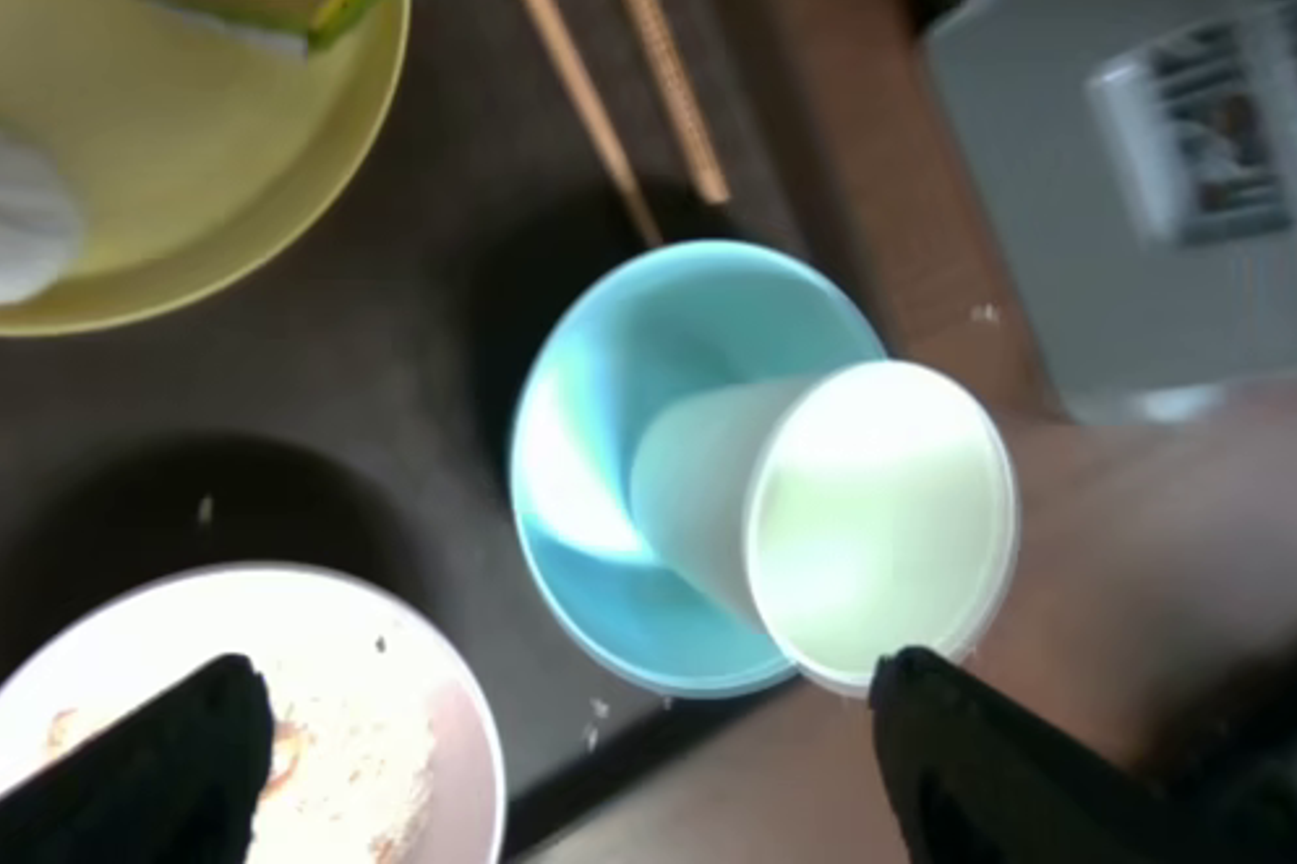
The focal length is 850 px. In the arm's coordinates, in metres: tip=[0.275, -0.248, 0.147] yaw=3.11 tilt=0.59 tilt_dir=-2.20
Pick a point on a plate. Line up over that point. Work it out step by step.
Plate: pixel (207, 134)
Where the gripper would land: (369, 524)
Gap right in the picture ~ -0.044 m
Gap up in the picture ~ 0.103 m
Picture right, in the arm's axes = (cos(yaw), sin(yaw)) = (cos(3.11), sin(3.11)) = (-1.000, 0.032)
Picture up, in the arm's axes = (-sin(yaw), cos(yaw)) = (-0.032, -1.000)
Move = gap right * picture right + gap up * picture up = -0.044 * (-1.000, 0.032) + 0.103 * (-0.032, -1.000) = (0.041, -0.104) m
New position = tip + move = (0.275, -0.248) + (0.041, -0.104) = (0.316, -0.352) m
Length of the move = sqrt(0.041**2 + (-0.104)**2) = 0.112 m
Lined up before the move (within 0.02 m)? 0.112 >= 0.02, so no
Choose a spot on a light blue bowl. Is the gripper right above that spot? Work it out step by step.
Light blue bowl: pixel (711, 314)
Where the gripper would land: (369, 524)
Gap right in the picture ~ 0.098 m
Gap up in the picture ~ 0.062 m
Picture right, in the arm's axes = (cos(yaw), sin(yaw)) = (cos(3.11), sin(3.11)) = (-1.000, 0.032)
Picture up, in the arm's axes = (-sin(yaw), cos(yaw)) = (-0.032, -1.000)
Move = gap right * picture right + gap up * picture up = 0.098 * (-1.000, 0.032) + 0.062 * (-0.032, -1.000) = (-0.100, -0.059) m
New position = tip + move = (0.275, -0.248) + (-0.100, -0.059) = (0.175, -0.307) m
Length of the move = sqrt((-0.100)**2 + (-0.059)**2) = 0.116 m
Lined up (within 0.02 m)? 0.116 >= 0.02, so no
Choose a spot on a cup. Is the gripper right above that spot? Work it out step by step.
Cup: pixel (885, 471)
Where the gripper would land: (369, 524)
Gap right in the picture ~ 0.121 m
Gap up in the picture ~ 0.018 m
Picture right, in the arm's axes = (cos(yaw), sin(yaw)) = (cos(3.11), sin(3.11)) = (-1.000, 0.032)
Picture up, in the arm's axes = (-sin(yaw), cos(yaw)) = (-0.032, -1.000)
Move = gap right * picture right + gap up * picture up = 0.121 * (-1.000, 0.032) + 0.018 * (-0.032, -1.000) = (-0.122, -0.014) m
New position = tip + move = (0.275, -0.248) + (-0.122, -0.014) = (0.153, -0.262) m
Length of the move = sqrt((-0.122)**2 + (-0.014)**2) = 0.123 m
Lined up (within 0.02 m)? 0.123 >= 0.02, so no
